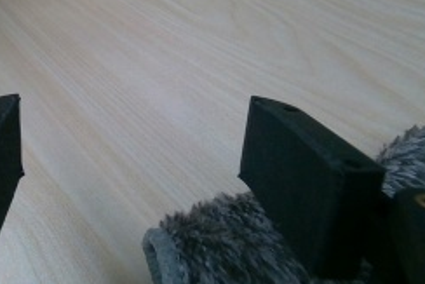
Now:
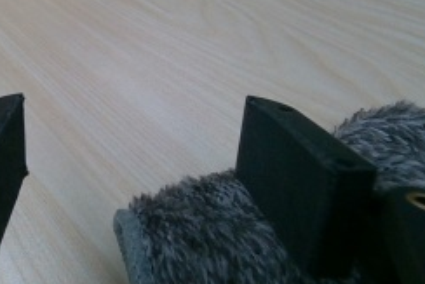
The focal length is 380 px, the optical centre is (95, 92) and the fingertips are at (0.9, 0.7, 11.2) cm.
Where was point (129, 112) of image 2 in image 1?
[156, 119]
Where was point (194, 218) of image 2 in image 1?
[233, 243]
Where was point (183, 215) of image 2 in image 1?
[222, 238]
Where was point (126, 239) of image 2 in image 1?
[160, 264]
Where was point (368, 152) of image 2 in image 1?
[424, 174]
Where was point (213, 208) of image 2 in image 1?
[252, 230]
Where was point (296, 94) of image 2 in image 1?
[334, 104]
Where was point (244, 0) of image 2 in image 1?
[277, 2]
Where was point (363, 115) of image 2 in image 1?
[416, 133]
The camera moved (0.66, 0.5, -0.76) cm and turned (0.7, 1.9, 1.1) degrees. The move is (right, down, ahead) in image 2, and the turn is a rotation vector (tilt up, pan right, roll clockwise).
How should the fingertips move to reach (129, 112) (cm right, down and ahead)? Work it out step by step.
Same point in image 1: (156, 119)
Lens distortion: small
Corrected for the turn = (156, 119) rotated by (-0.7, -1.9, -1.1) degrees = (144, 122)
Shift in x = 144 - 129 = 15 px
Pixels from centre = 144 - 95 = 49 px
Depth = (focal length * move right - pixels from centre * move ahead) / shift = (380 * 0.66 - 49 * (-0.76)) / 15 = (250.8 - (-37.24)) / 15 = 288.04 / 15 = 19.2 cm
Right of the camera = (x - centre x) * depth / focal length = (129 - 95) * 19.2 / 380 = 1.7 cm
Down from the camera = (y - centre y) * depth / focal length = (112 - 92) * 19.2 / 380 = 1.0 cm
From the fingertips = (right, down, depth) - fingertips = (1.7, 1.0, 19.2) - (0.9, 0.7, 11.2) = (0.8, 0.3, 8.0) cm
Between the fingers? no
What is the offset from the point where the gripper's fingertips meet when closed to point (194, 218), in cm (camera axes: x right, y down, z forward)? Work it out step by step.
Same point in image 1: (233, 243)
Lens distortion: small
Corrected for the turn = (233, 243) rotated by (-0.7, -1.9, -1.1) degrees = (222, 244)
Shift in x = 222 - 194 = 28 px
Pixels from centre = 222 - 95 = 127 px
Depth = (focal length * move right - pixels from centre * move ahead) / shift = (380 * 0.66 - 127 * (-0.76)) / 28 = (250.8 - (-96.52)) / 28 = 347.32 / 28 = 12.4 cm
Right of the camera = (x - centre x) * depth / focal length = (194 - 95) * 12.4 / 380 = 3.2 cm
Down from the camera = (y - centre y) * depth / focal length = (218 - 92) * 12.4 / 380 = 4.1 cm
From the fingertips = (right, down, depth) - fingertips = (3.2, 4.1, 12.4) - (0.9, 0.7, 11.2) = (2.3, 3.4, 1.2) cm
Between the fingers? no
